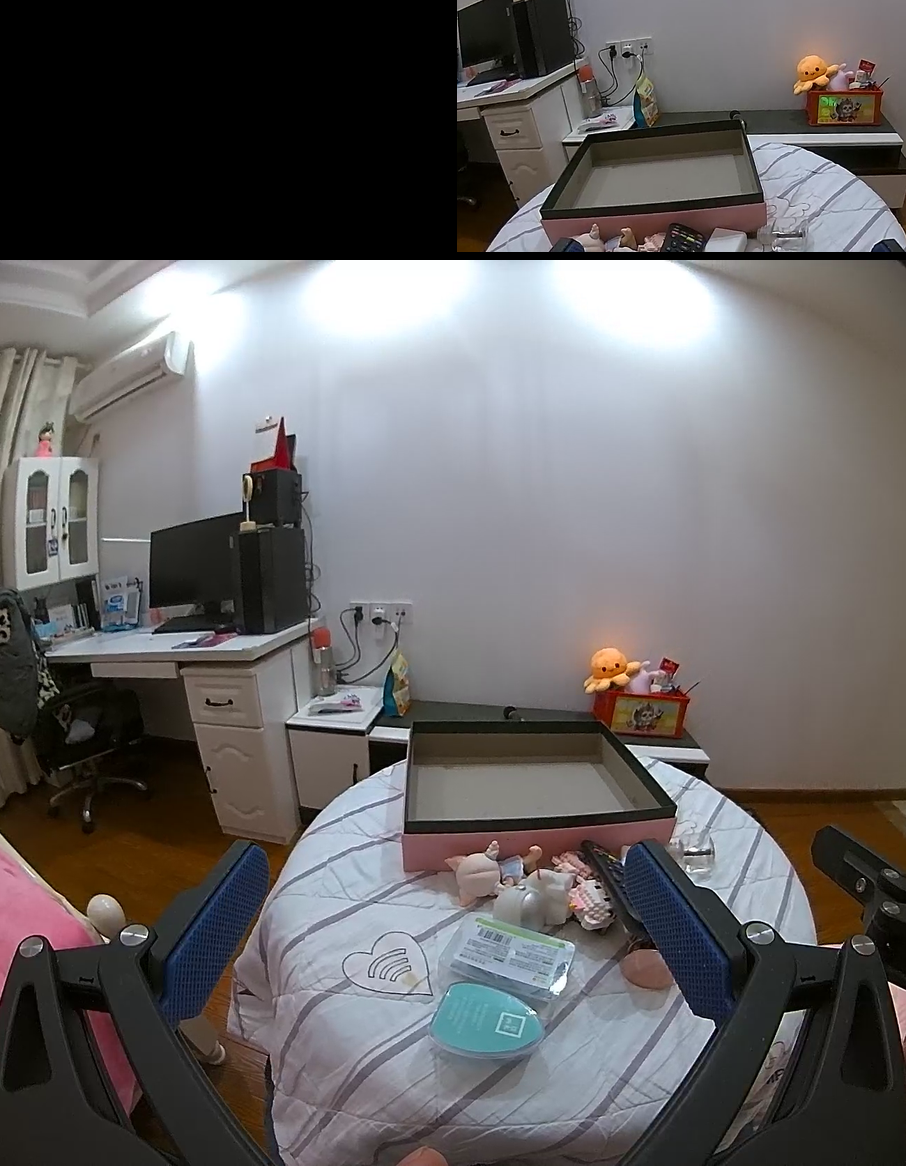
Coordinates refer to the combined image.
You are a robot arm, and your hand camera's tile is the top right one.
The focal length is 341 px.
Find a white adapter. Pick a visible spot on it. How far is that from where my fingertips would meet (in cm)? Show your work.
Where the fingertips would meet: at (728, 240), depth ≈ 12.9 cm
White adapter: at (727, 244), depth ≈ 36.5 cm
Ahead = object depth - fingertip depth = 36.5 - 12.9 = 23.6 cm
Right of the fingertips ≈ 0.1 cm
Down from the fingertips ≈ 7.1 cm
Straight-line distance = √(ahead² + right² + down²) = √(23.6² + 0.1² + 7.1²) = 24.6 cm
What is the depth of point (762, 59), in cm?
154.8
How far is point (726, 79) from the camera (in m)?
1.606
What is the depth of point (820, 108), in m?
1.393
